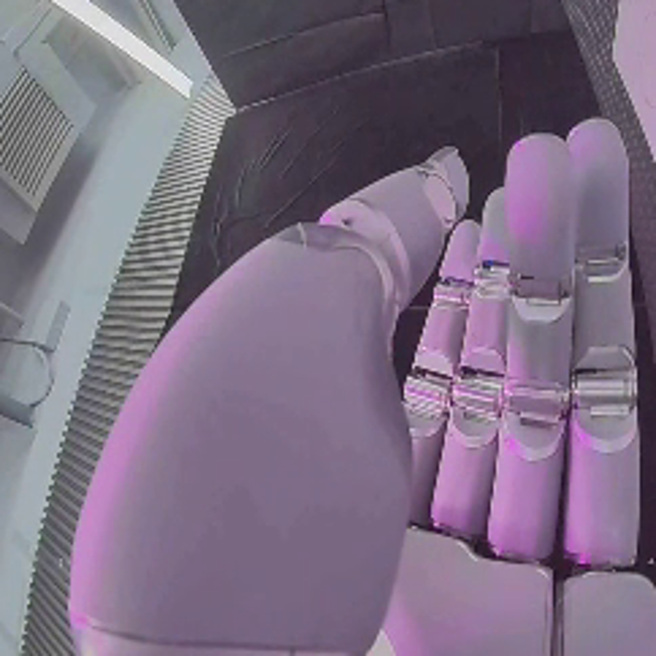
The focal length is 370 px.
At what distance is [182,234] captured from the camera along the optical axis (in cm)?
128.8

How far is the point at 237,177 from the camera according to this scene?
49.88 inches

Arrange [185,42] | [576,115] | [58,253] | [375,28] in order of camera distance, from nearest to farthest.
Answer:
[576,115], [375,28], [58,253], [185,42]

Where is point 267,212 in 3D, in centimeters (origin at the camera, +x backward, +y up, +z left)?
(-111.3, 28.5, 19.1)

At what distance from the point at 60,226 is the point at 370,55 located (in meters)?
1.711

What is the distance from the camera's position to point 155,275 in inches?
50.07

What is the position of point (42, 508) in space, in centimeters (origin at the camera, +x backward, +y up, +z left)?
(-110.4, -54.8, 108.7)

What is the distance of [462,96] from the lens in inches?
36.31

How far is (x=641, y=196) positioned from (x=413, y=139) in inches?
31.00

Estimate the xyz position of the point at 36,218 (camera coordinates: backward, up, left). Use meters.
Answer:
(-1.728, 0.486, 1.696)

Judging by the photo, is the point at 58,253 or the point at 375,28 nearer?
the point at 375,28

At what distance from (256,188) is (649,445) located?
120.0 centimetres

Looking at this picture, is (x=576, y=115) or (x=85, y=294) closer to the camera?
(x=576, y=115)

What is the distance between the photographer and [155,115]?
1806 millimetres

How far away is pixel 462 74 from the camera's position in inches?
37.65

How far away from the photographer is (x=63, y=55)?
161.5 centimetres

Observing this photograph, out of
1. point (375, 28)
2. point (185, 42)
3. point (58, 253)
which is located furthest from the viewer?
point (185, 42)

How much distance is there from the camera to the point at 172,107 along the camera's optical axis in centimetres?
178.6

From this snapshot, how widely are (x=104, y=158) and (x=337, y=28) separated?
58.08 inches

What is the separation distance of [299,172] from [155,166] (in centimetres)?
90.5

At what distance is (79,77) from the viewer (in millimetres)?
1748

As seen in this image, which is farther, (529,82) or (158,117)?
(158,117)

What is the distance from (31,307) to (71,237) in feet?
1.168
